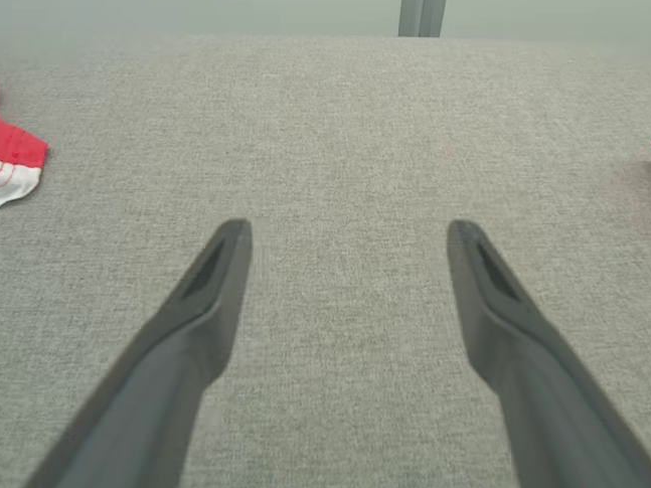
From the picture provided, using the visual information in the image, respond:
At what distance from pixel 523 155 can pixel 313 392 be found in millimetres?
177

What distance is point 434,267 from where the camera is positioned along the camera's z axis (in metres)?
0.208

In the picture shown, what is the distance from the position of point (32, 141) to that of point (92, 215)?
0.066 metres

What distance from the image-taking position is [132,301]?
19.2cm

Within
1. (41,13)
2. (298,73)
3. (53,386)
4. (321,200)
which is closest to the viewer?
(53,386)

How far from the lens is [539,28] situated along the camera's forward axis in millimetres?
717

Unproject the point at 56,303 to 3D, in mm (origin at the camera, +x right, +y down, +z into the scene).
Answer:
(-102, 23, 190)

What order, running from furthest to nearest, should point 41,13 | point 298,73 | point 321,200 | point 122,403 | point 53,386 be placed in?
point 41,13 → point 298,73 → point 321,200 → point 53,386 → point 122,403

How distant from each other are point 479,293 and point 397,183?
0.161 metres

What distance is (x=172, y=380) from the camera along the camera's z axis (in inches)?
2.90

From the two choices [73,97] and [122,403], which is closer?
[122,403]

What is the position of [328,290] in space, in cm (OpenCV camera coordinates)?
(0.2, 1.9, 19.8)

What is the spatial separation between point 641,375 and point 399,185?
0.419 feet

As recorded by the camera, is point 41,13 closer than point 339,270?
No

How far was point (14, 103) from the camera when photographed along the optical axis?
29.4 cm

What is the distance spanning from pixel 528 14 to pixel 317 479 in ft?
2.458

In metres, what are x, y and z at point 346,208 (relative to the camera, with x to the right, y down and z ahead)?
(0.010, -0.016, 0.232)

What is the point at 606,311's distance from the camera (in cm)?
19.5

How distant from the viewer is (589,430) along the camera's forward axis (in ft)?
0.214

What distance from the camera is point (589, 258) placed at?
0.213 meters

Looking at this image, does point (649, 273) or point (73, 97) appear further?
point (73, 97)

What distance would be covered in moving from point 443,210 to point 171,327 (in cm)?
17.4

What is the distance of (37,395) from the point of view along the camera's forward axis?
0.167m
